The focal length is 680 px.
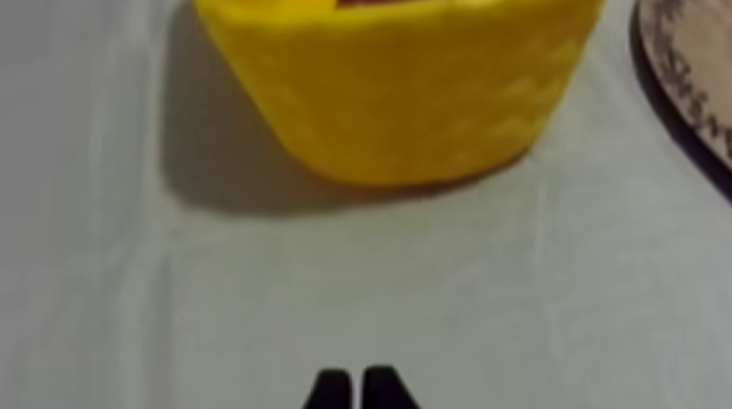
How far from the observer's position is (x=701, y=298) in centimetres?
28.2

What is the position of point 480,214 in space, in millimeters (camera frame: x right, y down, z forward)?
(55, 5, 321)

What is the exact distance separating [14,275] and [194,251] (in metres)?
0.103

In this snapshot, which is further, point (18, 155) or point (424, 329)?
point (18, 155)

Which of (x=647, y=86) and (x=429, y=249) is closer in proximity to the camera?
(x=429, y=249)

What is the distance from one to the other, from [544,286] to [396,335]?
7.0 cm

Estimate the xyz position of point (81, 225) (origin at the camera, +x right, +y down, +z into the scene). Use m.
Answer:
(-0.153, 0.010, 0.339)

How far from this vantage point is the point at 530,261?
0.994 ft

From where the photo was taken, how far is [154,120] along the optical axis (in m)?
0.385

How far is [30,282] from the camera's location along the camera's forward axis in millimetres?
319

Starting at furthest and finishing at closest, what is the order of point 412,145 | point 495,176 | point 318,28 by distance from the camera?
point 495,176 > point 412,145 > point 318,28

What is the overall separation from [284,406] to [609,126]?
0.744 feet

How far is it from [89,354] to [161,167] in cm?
11.5

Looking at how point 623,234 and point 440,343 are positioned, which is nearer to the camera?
point 440,343

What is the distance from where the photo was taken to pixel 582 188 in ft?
1.073

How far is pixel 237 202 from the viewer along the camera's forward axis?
0.339 meters

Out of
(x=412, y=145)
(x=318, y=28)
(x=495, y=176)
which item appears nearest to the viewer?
(x=318, y=28)

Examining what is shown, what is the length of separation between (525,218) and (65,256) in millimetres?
234

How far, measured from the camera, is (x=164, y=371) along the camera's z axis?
28.1cm

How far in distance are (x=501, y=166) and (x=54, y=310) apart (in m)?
0.236

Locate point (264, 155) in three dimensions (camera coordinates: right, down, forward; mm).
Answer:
(-54, -26, 358)

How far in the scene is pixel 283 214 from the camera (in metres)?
0.331

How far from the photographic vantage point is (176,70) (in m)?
0.414
